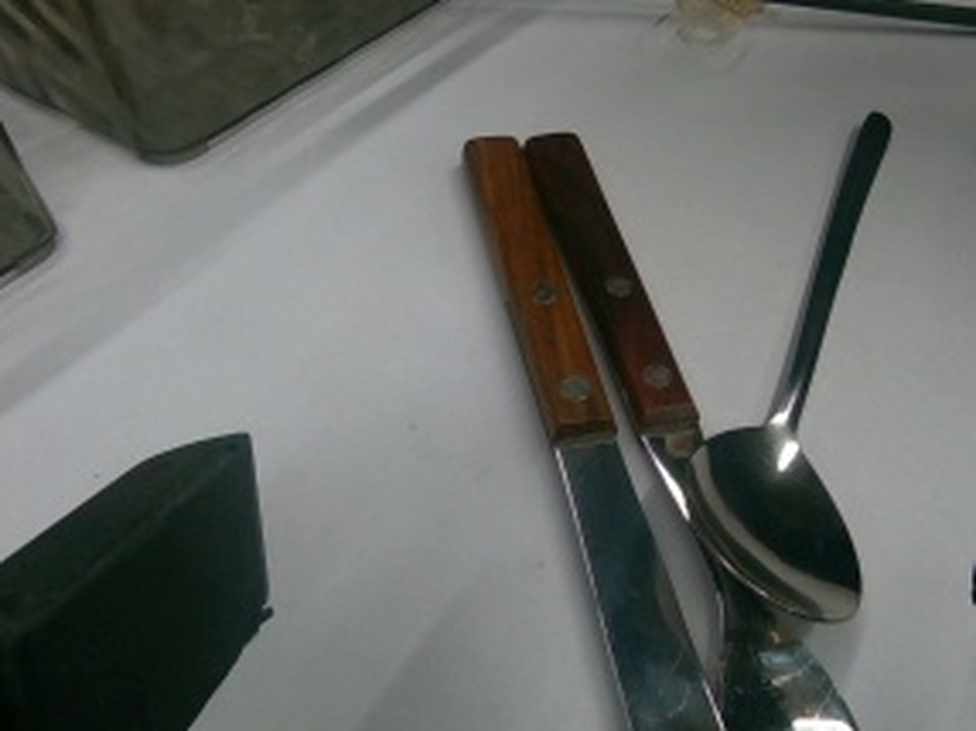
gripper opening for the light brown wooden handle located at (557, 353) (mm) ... 14
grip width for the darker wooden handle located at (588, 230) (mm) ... 14
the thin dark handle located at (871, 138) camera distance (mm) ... 225
